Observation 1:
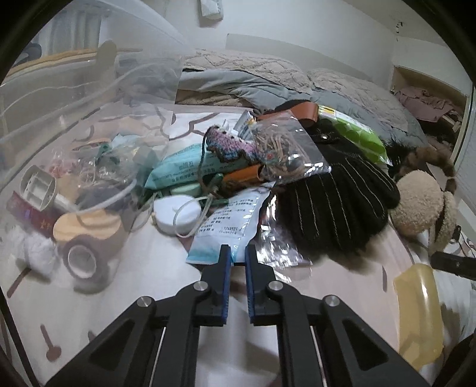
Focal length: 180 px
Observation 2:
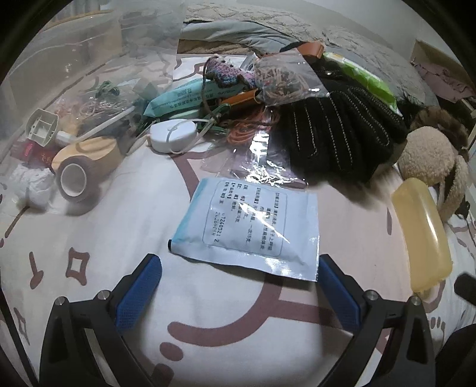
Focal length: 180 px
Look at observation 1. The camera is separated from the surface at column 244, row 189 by 7.6 inches.
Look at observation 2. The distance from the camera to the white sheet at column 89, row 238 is 4.1 inches.
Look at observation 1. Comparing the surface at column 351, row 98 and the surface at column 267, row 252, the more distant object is the surface at column 351, row 98.
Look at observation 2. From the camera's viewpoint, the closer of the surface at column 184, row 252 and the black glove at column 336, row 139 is the surface at column 184, row 252.
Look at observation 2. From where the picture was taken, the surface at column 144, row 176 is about 5.9 inches away.
